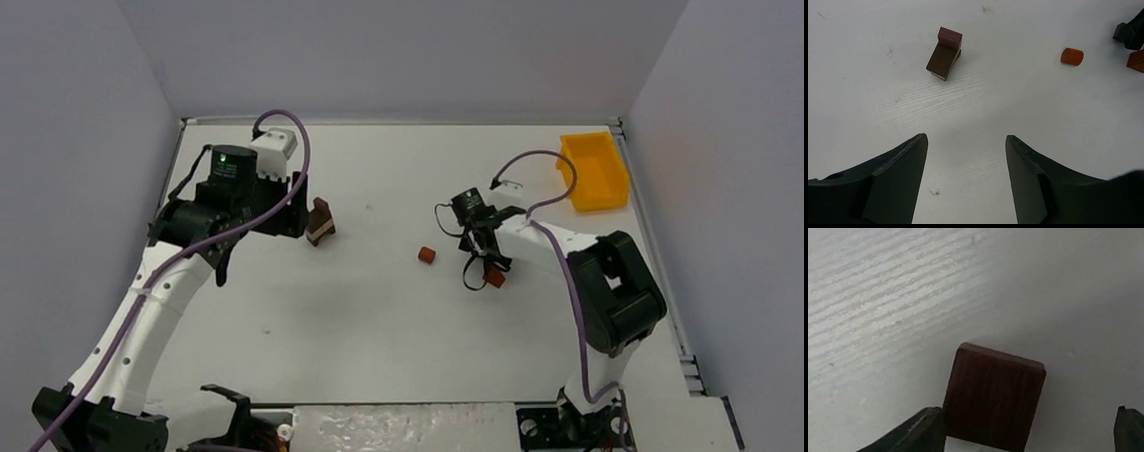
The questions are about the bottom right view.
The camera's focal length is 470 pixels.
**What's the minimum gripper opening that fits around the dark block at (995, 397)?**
2.9 centimeters

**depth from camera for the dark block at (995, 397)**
15.1 centimeters

